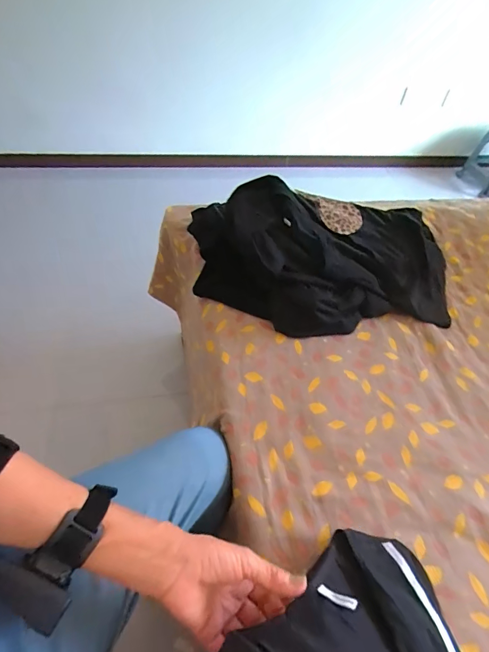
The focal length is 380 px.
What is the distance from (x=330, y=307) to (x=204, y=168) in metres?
1.48

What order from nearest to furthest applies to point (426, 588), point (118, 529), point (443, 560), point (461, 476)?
point (118, 529) < point (426, 588) < point (443, 560) < point (461, 476)

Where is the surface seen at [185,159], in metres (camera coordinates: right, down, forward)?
(-0.281, -0.794, 1.832)

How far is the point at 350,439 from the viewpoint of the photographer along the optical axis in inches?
20.91

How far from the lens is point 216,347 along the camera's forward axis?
63.9 cm

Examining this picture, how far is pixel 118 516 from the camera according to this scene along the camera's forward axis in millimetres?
341

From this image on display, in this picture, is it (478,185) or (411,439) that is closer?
(411,439)

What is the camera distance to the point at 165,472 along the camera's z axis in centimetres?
45.7

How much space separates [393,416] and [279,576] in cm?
28.8

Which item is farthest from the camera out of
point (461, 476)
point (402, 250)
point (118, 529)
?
point (402, 250)

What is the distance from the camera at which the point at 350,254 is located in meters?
0.69

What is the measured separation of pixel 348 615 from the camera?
13.53 inches

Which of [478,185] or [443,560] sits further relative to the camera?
[478,185]

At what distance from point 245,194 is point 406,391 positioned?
1.404 ft

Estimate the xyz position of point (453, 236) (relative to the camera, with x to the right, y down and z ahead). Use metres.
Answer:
(0.458, -0.195, 0.841)

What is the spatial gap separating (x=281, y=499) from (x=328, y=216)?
0.49 meters

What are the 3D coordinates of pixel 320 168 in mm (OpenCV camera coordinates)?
(411, -853, 2082)

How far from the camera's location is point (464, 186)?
7.164ft

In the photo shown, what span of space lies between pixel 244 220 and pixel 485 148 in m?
1.96

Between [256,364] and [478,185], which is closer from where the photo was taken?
[256,364]

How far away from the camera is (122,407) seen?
1.11 metres

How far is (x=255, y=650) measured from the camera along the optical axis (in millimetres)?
307

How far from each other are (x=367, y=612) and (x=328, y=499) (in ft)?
0.42
